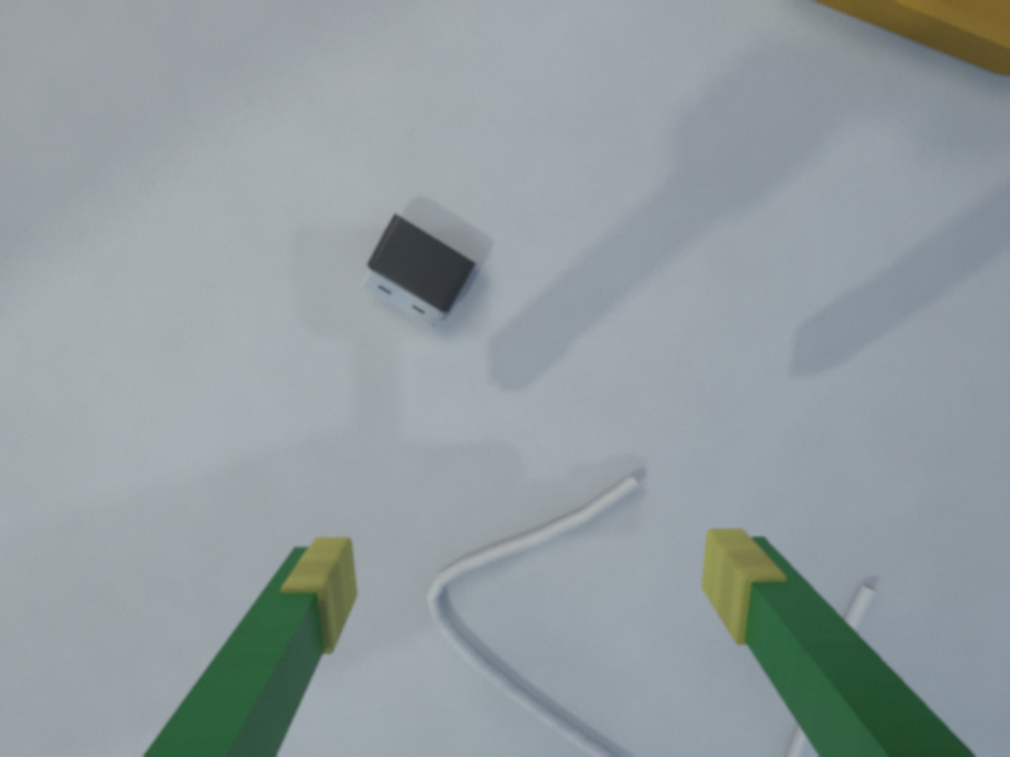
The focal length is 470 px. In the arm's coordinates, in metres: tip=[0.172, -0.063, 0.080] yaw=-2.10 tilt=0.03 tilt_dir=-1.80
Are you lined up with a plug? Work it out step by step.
Plug: at (415, 272)
Spot straight below the gripper: (515, 468)
Offset right in the picture ≈ -0.031 m
Offset up in the picture ≈ 0.070 m
Picture right, in the arm's axes = (cos(yaw), sin(yaw)) = (cos(-2.10), sin(-2.10)) = (-0.505, -0.863)
Picture up, in the arm's axes = (-sin(yaw), cos(yaw)) = (0.863, -0.505)
Move = offset right · picture right + offset up · picture up = -0.031 · (-0.505, -0.863) + 0.070 · (0.863, -0.505) = (0.076, -0.009) m
New position = tip + move = (0.172, -0.063) + (0.076, -0.009) = (0.248, -0.072) m
Distance to move = √(0.076² + (-0.009)²) = 0.077 m
Lined up (within 0.02 m)? 0.077 ≥ 0.02, so no
